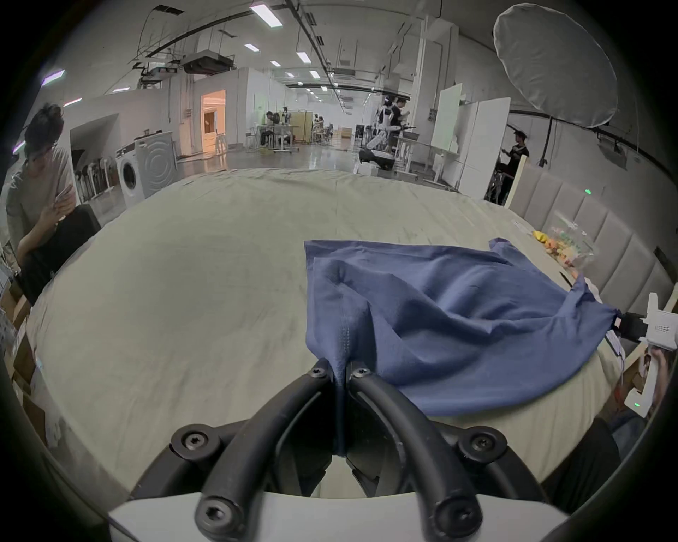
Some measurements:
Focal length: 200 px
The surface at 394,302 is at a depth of 20.8 centimeters.
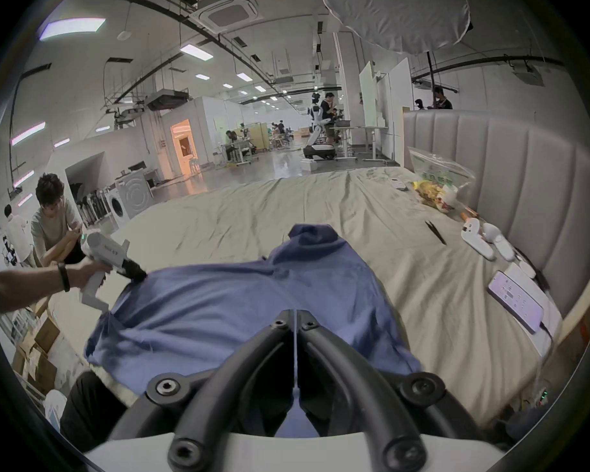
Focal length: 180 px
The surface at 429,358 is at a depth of 17.2 centimeters.
